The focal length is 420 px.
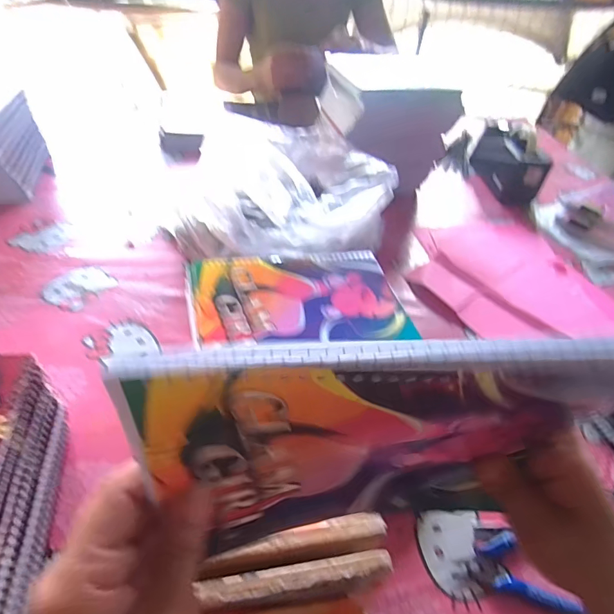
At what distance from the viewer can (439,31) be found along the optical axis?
170.2cm

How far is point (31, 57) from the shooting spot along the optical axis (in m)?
1.53

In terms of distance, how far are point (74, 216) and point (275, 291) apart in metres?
0.45

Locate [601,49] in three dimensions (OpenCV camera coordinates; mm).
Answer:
(1254, -1089, 1830)

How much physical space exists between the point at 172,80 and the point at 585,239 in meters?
1.43

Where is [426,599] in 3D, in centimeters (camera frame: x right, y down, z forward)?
(9.8, 24.0, 33.1)

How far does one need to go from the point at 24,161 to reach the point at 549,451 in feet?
2.69

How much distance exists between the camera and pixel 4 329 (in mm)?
500

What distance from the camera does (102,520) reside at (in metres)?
0.16

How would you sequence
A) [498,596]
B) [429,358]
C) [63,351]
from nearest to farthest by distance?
[429,358] < [498,596] < [63,351]

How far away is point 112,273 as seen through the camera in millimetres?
592

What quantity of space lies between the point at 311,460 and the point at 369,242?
17.91 inches

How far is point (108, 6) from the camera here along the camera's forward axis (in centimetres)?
148.4

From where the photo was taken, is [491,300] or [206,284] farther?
[491,300]

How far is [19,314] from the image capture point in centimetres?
52.0

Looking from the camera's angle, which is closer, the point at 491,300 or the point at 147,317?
the point at 147,317

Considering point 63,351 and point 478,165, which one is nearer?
point 63,351

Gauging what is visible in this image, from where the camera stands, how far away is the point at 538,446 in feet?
0.73

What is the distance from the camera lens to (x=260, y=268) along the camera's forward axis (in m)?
0.45

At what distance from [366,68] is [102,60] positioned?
1022 millimetres

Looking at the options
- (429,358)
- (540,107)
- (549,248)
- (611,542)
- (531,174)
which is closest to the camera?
(429,358)

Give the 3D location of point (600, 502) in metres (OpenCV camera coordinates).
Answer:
(0.148, 0.099, 0.206)

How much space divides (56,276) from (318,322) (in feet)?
1.29
